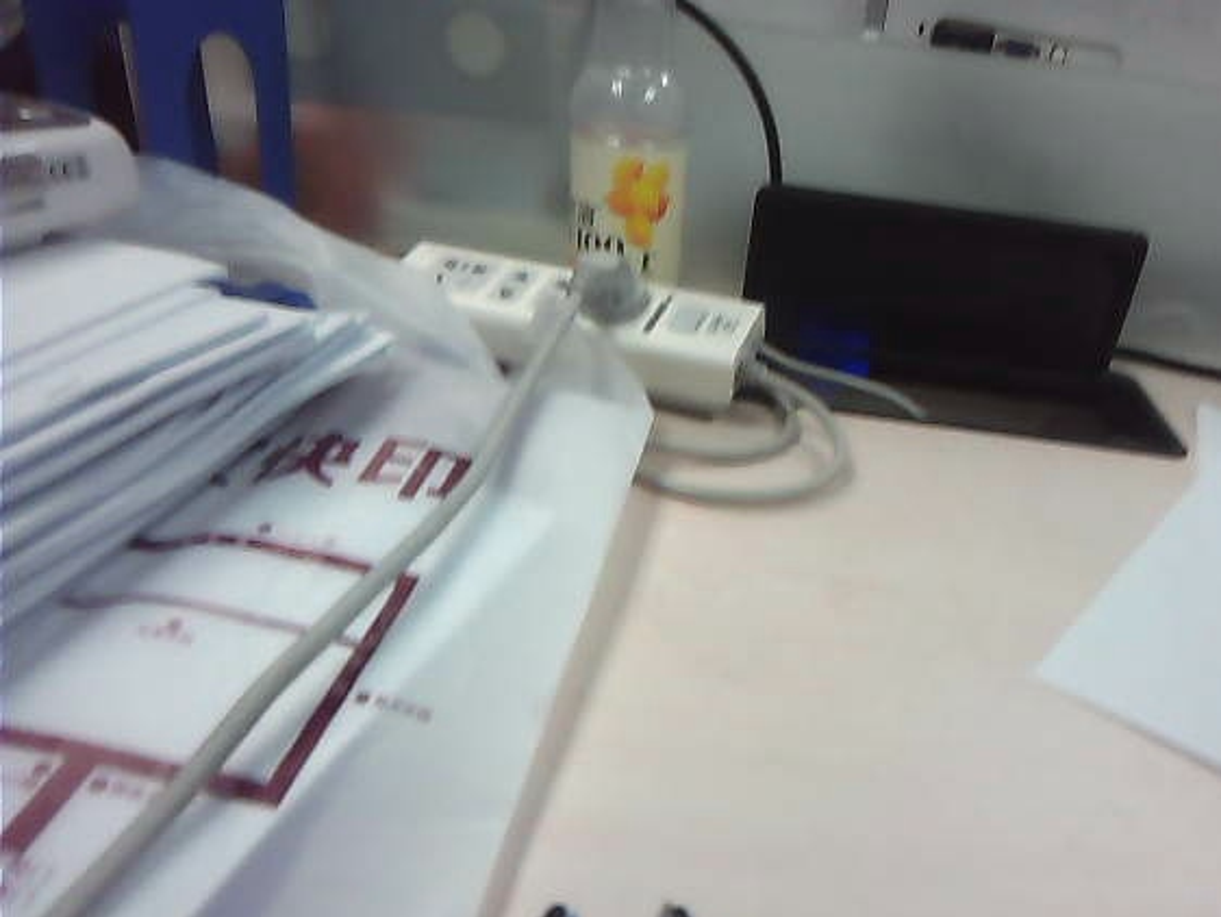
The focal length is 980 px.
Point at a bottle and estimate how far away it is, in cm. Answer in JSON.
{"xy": [624, 98], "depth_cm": 50.2}
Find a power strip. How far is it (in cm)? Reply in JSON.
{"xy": [687, 346], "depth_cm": 47.1}
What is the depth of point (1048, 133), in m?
0.578
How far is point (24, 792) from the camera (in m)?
0.231
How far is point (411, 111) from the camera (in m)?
0.604
